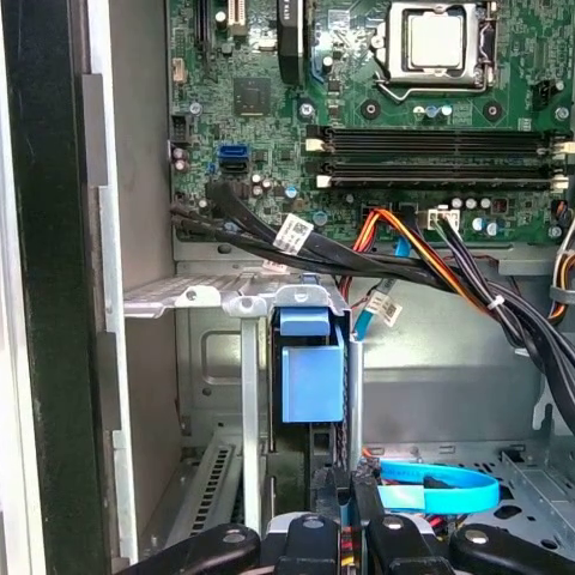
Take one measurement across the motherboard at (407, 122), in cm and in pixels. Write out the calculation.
Actual span ≈ 24.1 cm
Endpoints: (170, 122), (569, 122)
Apparent span = 569 - 170 = 399 px
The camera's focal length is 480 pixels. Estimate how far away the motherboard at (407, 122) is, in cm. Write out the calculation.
Distance = focal length · actual span / apparent span = 480 · 24.1 / 399 = 29.0 cm
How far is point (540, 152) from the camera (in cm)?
28.5
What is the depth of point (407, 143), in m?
0.282
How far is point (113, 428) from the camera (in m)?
0.149
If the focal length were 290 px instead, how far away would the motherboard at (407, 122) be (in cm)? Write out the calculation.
Distance = focal length · actual span / apparent span = 290 · 24.1 / 399 = 17.5 cm
